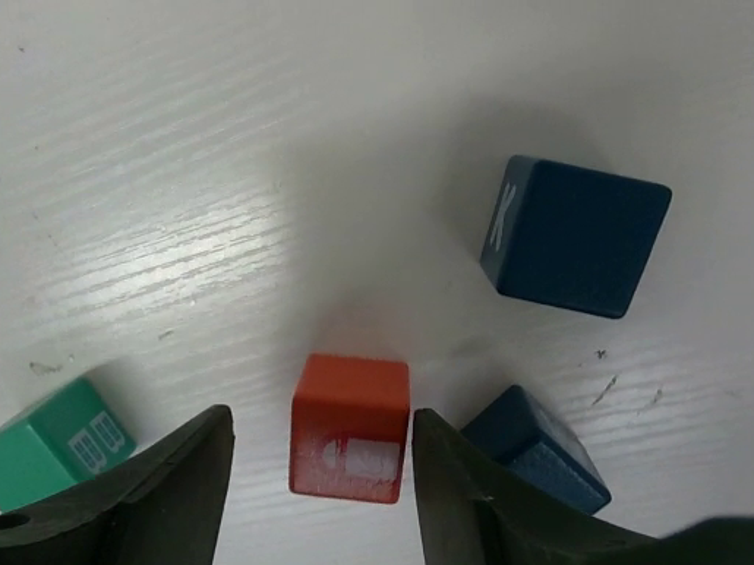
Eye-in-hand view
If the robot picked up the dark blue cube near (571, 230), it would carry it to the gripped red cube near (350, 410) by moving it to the left in the frame.
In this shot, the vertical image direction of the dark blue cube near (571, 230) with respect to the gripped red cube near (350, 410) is up.
